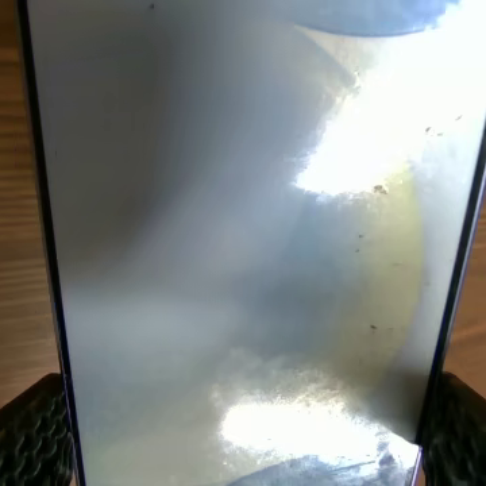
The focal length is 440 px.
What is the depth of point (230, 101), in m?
0.070
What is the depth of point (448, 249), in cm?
8.0
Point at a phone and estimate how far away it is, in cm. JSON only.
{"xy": [263, 132], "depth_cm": 7.2}
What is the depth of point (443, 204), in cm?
7.7
